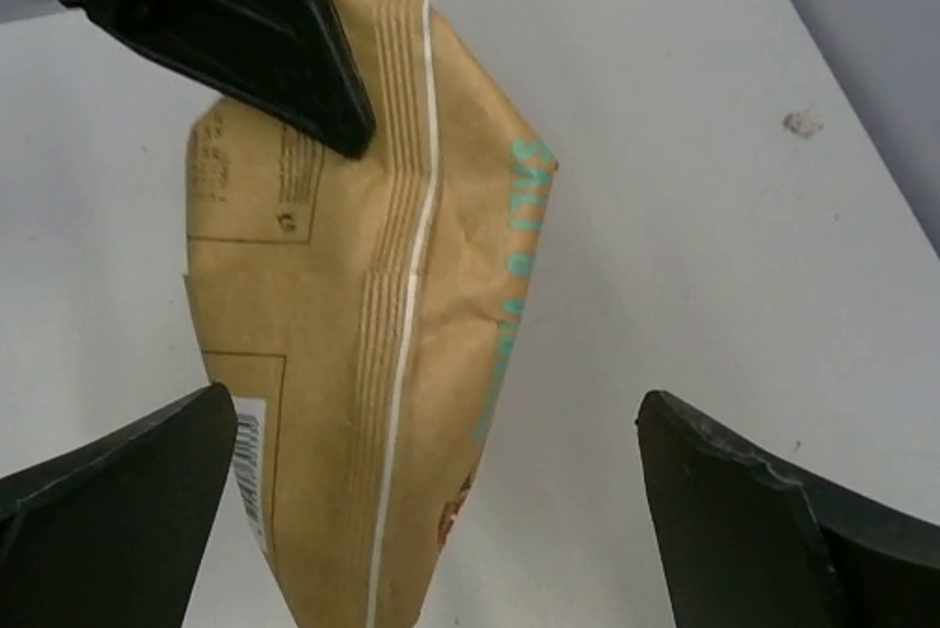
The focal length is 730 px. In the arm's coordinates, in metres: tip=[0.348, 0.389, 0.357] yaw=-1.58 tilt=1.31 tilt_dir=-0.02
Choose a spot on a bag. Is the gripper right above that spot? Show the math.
Bag: at (360, 286)
Where the gripper would land: (433, 462)
Gap right in the picture: about -0.021 m
Gap up in the picture: about 0.045 m
Picture right, in the arm's axes = (cos(yaw), sin(yaw)) = (cos(-1.58), sin(-1.58)) = (-0.009, -1.000)
Picture up, in the arm's axes = (-sin(yaw), cos(yaw)) = (1.000, -0.009)
Move = gap right * picture right + gap up * picture up = -0.021 * (-0.009, -1.000) + 0.045 * (1.000, -0.009) = (0.045, 0.021) m
New position = tip + move = (0.348, 0.389) + (0.045, 0.021) = (0.393, 0.410) m
Length of the move = sqrt(0.045^2 + 0.021^2) = 0.050 m
Lined up (within 0.02 m)? 0.050 >= 0.02, so no
